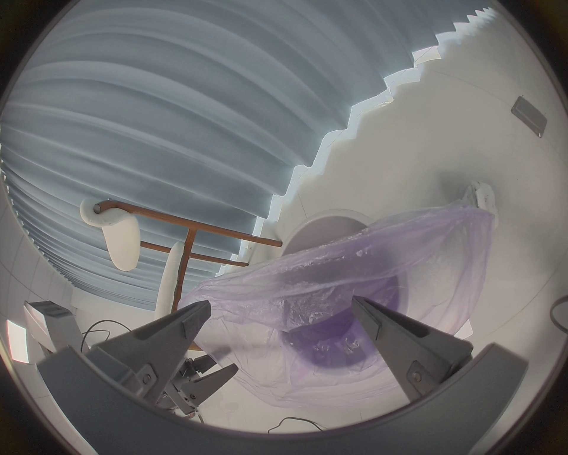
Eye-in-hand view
- What's the camera depth reading for the surface at column 146, row 254? A rough figure will do. Answer in a sentence.
- It's roughly 90 centimetres from the lens.
- Depth-wise, how much farther is the surface at column 177, row 185 than the surface at column 413, row 282? A rough figure will do. Answer in a sentence.
- I'd say 29 centimetres.
- Tell me how far into the scene the surface at column 194, row 217 sits, measured from the camera. A rough figure will do. Answer in a sentence.
- I'd say 72 centimetres.
- From this vantage point, how far off is the surface at column 211, row 115? A rough figure will do. Tell me briefly.
- Maybe 45 centimetres.
- What is the depth value of the surface at column 234, row 146? A rough figure will do. Tell me briefly.
- 55 centimetres from the camera.
- Let me know the depth of the surface at column 295, row 172. A rough figure will do. Tell me briefly.
- Estimated at 75 centimetres.
- If you stretched a string from the surface at column 211, row 115 straight to the surface at column 234, row 146, how long would it be? A rough figure will do. Tell me briefly.
- About 15 centimetres apart.
